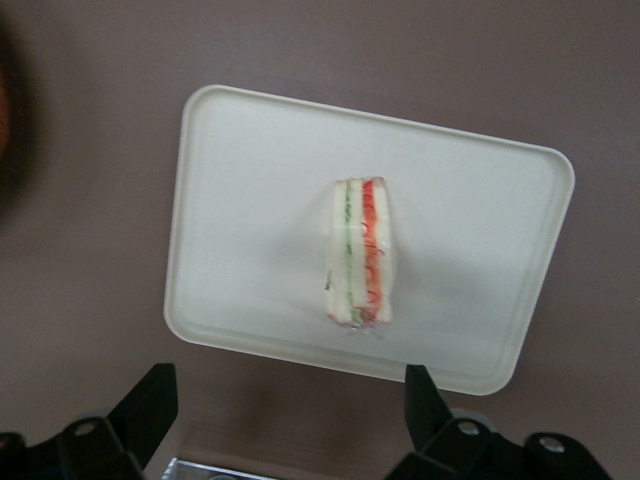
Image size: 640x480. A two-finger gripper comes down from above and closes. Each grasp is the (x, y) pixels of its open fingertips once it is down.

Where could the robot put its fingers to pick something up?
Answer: [[317, 295], [404, 289]]

